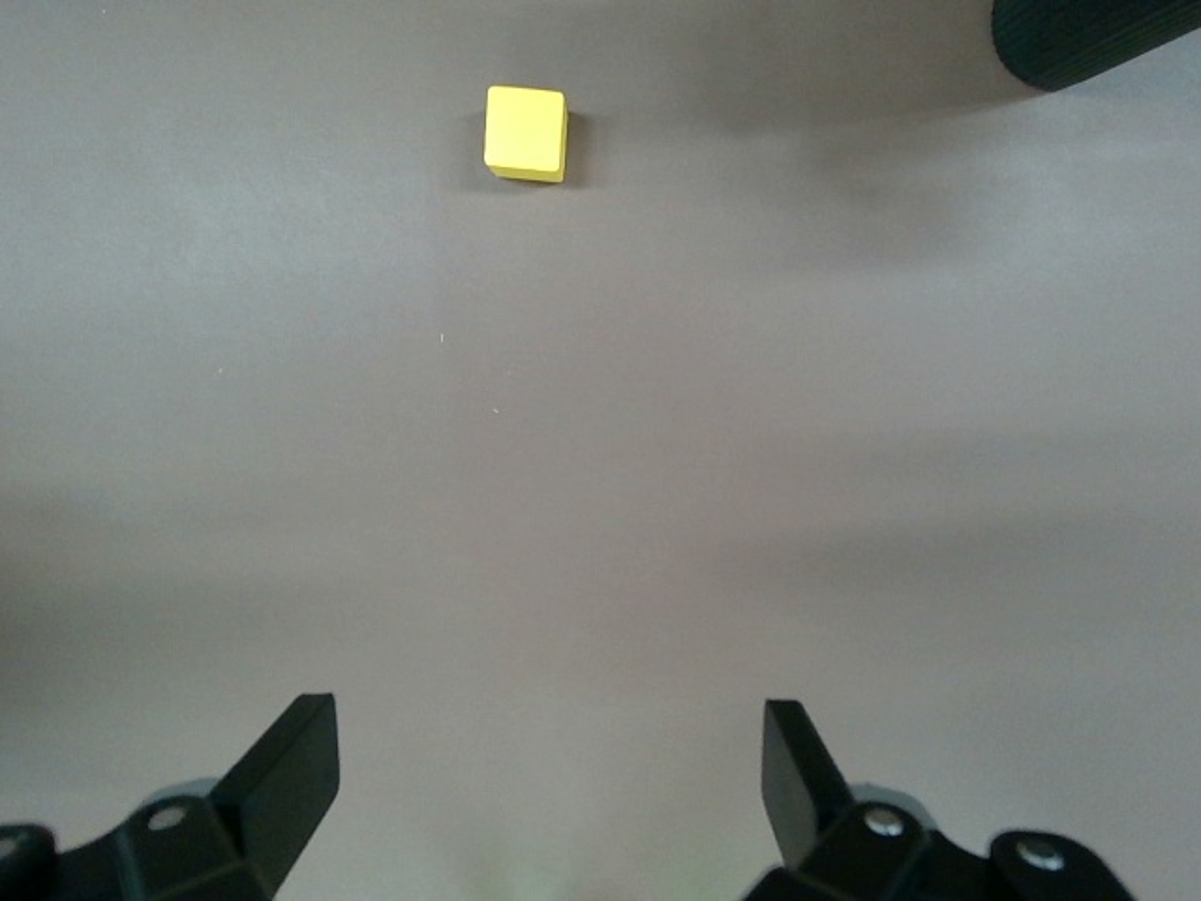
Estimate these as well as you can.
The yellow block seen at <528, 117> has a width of 5.1 centimetres.
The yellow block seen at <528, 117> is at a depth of 46.4 centimetres.
